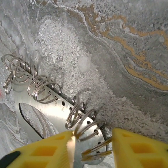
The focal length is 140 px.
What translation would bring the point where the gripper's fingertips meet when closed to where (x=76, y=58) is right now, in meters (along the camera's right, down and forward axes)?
(-0.012, -0.055, 0.014)

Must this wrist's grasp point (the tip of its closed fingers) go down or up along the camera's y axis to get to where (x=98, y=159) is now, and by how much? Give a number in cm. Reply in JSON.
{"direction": "down", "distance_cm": 2.3}

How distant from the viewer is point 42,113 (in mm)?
151

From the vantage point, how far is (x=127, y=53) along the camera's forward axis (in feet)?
0.263

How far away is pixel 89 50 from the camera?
0.098m

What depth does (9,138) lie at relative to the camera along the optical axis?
22.6 centimetres

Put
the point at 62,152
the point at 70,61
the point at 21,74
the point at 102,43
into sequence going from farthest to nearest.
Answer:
the point at 21,74
the point at 70,61
the point at 102,43
the point at 62,152

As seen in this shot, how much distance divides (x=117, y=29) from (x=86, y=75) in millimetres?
39

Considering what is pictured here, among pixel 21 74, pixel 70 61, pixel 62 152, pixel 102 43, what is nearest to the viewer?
pixel 62 152

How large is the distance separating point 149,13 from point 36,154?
3.64 inches

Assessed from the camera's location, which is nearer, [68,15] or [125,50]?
[125,50]

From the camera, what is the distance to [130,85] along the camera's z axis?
81mm

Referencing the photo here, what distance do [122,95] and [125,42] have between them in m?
0.032

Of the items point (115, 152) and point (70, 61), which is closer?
point (115, 152)

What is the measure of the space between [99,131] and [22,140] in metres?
0.140

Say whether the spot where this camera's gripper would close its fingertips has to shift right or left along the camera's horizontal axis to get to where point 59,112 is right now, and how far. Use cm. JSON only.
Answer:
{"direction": "left", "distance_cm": 2.9}

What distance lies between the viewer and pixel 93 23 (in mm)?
93

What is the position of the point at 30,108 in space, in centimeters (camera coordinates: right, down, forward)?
(-6.3, 2.9, 16.6)

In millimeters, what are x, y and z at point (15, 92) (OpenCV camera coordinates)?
(-91, 11, 187)

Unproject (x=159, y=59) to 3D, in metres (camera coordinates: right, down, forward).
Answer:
(0.040, -0.013, 0.069)

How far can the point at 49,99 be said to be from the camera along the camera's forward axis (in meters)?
0.137

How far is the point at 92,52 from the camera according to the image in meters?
0.096

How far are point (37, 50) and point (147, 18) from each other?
0.108m

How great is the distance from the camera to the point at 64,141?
7.5 centimetres

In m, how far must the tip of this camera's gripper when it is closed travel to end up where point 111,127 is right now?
0.014

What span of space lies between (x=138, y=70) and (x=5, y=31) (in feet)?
0.594
